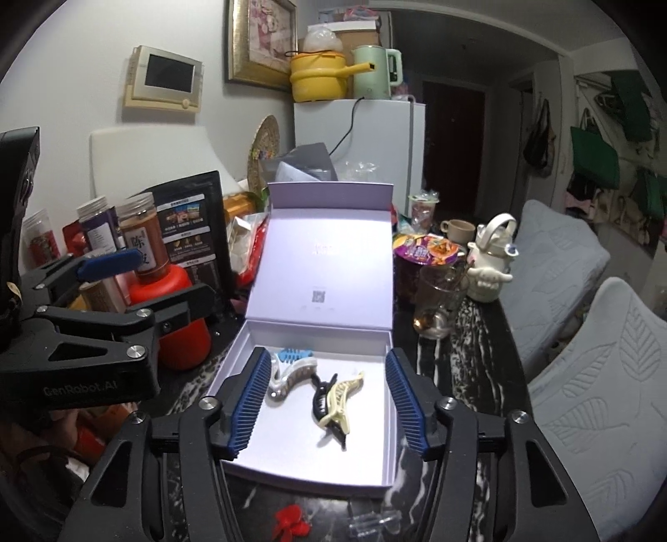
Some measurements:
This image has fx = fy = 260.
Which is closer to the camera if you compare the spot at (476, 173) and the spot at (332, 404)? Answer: The spot at (332, 404) is the nearer one.
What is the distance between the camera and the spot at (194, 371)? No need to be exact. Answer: The camera is 360 millimetres from the spot at (194, 371).
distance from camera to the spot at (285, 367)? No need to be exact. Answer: 371 millimetres.
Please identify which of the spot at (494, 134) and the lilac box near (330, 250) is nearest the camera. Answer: That's the lilac box near (330, 250).
